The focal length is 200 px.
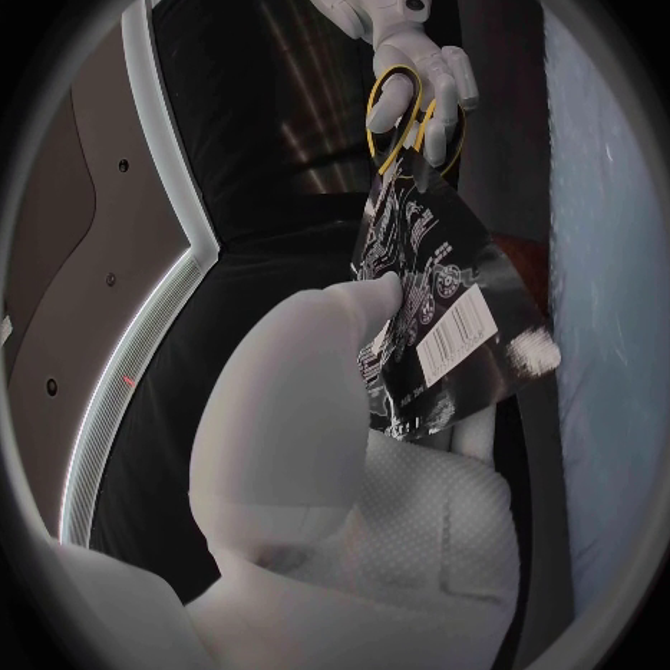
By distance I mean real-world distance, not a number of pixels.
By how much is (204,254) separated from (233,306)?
1.697 ft

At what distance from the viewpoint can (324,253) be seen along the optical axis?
3.422 feet

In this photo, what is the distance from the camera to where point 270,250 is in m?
1.149

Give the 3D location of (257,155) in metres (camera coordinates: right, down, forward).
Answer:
(-0.411, -0.751, 0.810)

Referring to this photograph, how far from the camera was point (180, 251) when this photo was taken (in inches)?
39.95

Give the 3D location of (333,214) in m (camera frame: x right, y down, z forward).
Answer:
(-0.011, -0.547, 1.023)

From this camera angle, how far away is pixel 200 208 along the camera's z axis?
99.5cm

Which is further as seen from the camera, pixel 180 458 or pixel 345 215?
pixel 345 215

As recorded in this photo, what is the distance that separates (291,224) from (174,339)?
3.026 ft

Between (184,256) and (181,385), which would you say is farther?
(184,256)

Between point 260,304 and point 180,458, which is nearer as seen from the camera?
point 180,458

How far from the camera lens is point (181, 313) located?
1.076m

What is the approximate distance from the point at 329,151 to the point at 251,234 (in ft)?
2.220

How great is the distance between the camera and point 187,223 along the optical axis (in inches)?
38.01

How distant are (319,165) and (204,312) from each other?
3.030ft

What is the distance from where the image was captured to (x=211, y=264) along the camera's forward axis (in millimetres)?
1219

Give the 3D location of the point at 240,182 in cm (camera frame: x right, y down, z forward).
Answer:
(-55.1, -70.0, 91.8)

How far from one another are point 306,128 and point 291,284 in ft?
2.063

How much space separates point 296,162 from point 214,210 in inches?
25.01

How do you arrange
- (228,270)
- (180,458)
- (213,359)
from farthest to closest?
(228,270)
(213,359)
(180,458)

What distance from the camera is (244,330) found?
855 mm

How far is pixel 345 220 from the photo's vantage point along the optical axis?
103.7 centimetres

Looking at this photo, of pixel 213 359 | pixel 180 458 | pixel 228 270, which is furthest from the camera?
pixel 228 270
